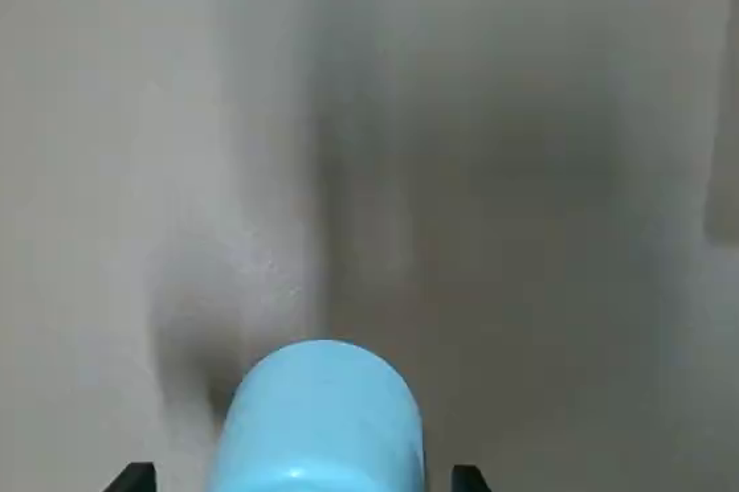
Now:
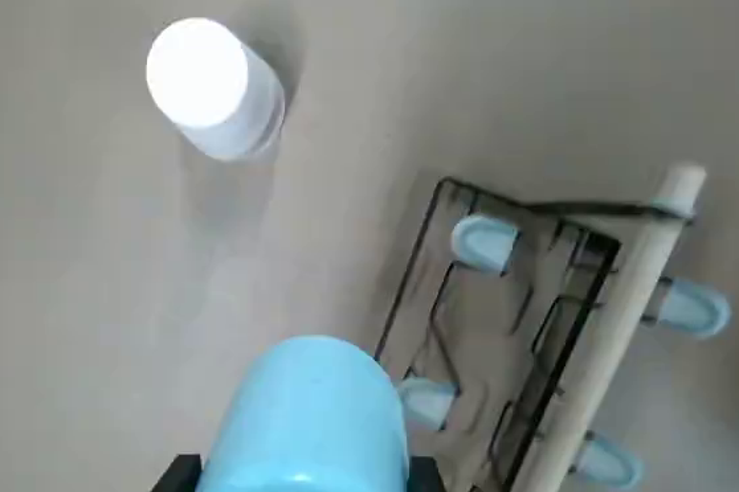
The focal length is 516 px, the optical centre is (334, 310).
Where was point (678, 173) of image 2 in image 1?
out of view
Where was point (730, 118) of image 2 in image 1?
out of view
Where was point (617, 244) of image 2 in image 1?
out of view
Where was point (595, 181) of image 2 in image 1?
out of view
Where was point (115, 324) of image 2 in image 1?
[214, 133]
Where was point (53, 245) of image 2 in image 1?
[38, 14]
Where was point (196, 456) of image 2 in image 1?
on the gripper
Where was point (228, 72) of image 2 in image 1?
out of view
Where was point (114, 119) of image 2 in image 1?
out of view
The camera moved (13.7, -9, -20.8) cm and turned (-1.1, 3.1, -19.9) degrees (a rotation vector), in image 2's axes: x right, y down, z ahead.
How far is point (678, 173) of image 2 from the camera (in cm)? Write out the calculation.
Same point in image 1: out of view, so can't triangulate
Depth by eye ≈ 19.0 cm
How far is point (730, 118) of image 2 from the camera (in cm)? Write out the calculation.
Same point in image 1: out of view, so can't triangulate
Depth by eye ≈ 34.6 cm
